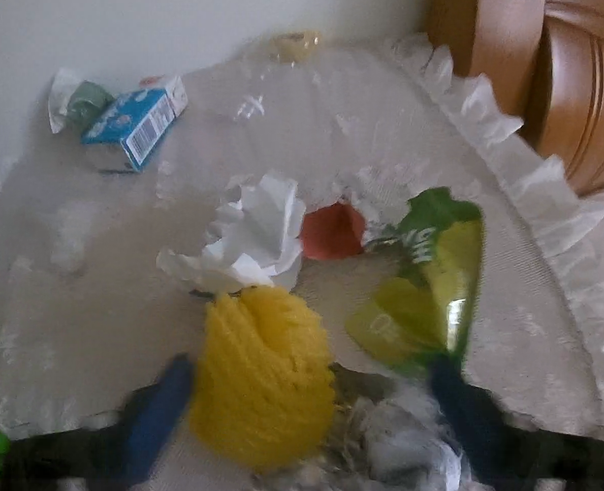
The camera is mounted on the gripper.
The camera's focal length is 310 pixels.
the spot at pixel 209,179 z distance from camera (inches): 9.5
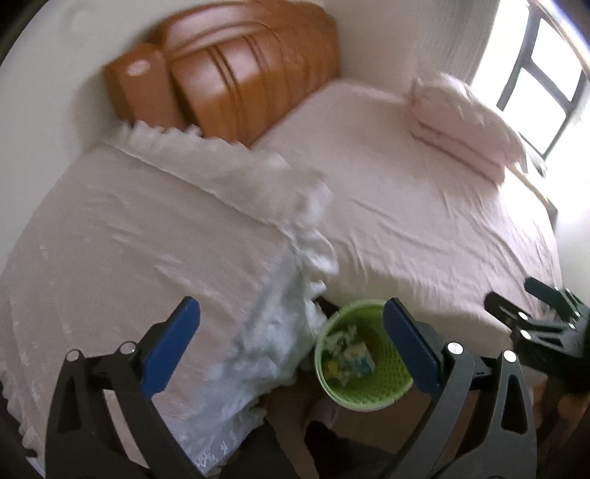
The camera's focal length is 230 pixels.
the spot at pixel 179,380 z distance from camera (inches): 6.8
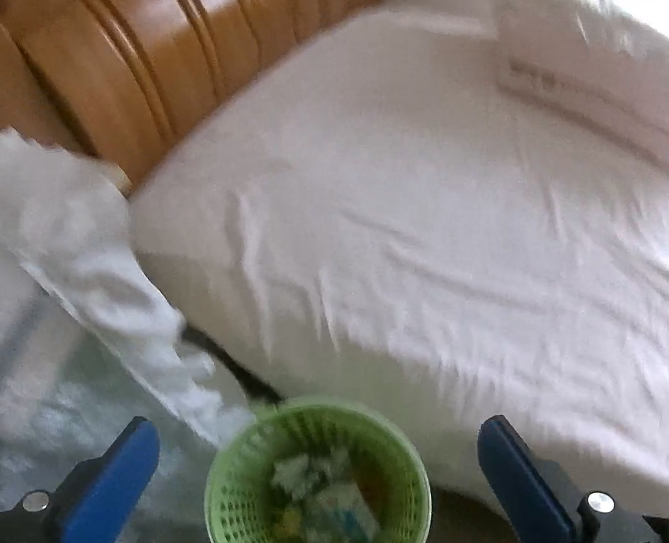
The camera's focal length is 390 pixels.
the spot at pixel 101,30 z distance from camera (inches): 20.9
